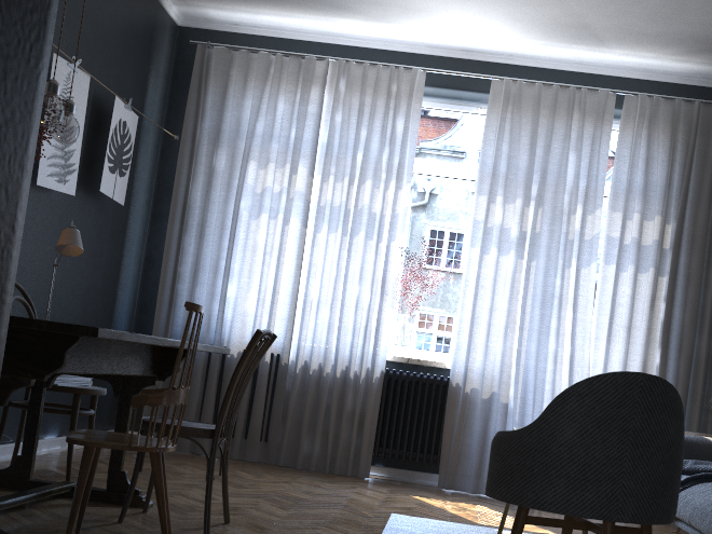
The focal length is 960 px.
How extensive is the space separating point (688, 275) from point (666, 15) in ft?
5.50

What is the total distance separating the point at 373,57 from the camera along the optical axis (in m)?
6.79

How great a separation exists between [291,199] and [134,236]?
43.0 inches

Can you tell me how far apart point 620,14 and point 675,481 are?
11.7ft

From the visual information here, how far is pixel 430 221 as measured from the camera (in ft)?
22.4

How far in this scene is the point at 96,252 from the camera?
5.95 metres

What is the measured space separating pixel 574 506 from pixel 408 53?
4545mm

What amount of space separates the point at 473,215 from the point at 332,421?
1.66 metres

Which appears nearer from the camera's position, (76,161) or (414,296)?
(76,161)

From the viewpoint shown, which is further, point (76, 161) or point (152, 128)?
point (152, 128)

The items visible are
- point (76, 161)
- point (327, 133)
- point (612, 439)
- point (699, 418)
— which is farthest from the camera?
point (327, 133)

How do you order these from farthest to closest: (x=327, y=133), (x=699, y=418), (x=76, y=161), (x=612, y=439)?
(x=327, y=133)
(x=699, y=418)
(x=76, y=161)
(x=612, y=439)

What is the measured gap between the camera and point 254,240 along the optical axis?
21.5ft

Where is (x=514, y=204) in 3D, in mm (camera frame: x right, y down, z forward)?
(1052, -415, 6357)

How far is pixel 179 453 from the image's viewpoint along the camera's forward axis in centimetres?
633

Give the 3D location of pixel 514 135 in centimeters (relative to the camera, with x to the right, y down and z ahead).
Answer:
(106, -87, 640)

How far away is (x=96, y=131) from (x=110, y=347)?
2.53 m

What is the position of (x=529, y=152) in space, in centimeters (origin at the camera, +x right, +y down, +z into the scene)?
(116, -76, 641)

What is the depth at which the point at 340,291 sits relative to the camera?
6.41 meters

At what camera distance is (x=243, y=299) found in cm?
649

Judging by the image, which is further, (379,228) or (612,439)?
(379,228)

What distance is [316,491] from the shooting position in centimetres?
532

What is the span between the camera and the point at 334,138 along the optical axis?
657 cm
